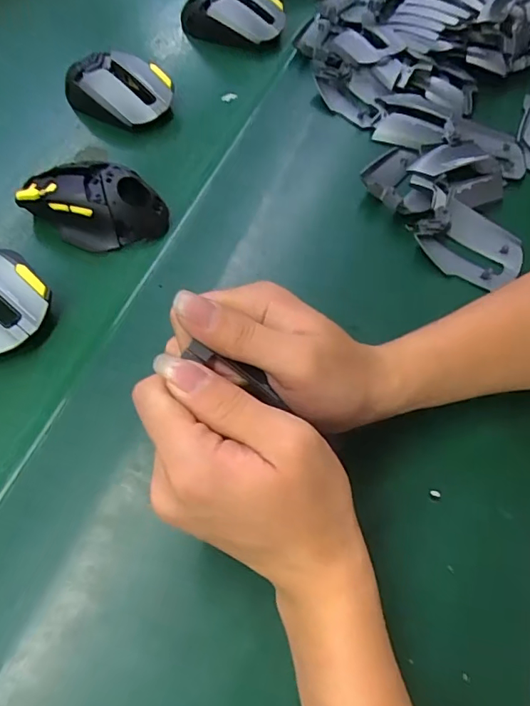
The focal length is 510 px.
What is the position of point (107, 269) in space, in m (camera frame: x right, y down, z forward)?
(-0.118, -0.063, 0.385)

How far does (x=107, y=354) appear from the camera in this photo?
0.345 metres

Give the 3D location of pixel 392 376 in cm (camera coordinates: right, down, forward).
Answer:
(6.5, 1.2, 26.4)

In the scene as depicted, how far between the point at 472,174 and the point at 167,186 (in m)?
0.256

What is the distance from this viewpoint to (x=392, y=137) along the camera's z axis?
0.460 meters

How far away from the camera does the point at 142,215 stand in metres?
0.394

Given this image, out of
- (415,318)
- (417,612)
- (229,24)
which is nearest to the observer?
(417,612)

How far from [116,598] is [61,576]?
0.105 feet

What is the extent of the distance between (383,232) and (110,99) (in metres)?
0.268

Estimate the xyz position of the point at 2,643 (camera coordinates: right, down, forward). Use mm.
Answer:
(-131, 145, 255)

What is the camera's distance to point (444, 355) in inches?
10.97

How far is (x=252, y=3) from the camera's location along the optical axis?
0.531 m

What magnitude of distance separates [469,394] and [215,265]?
0.641ft

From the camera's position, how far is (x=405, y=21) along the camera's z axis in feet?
1.655

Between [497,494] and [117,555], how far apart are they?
8.72 inches

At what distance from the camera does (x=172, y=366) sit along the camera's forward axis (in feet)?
0.706

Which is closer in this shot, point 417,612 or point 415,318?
point 417,612

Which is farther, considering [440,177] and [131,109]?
[131,109]

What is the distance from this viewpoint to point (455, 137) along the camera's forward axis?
0.441m

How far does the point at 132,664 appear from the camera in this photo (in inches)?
9.86

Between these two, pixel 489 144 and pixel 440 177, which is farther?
pixel 489 144

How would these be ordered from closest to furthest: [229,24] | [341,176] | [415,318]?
[415,318] → [341,176] → [229,24]

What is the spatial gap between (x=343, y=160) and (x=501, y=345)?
240 mm
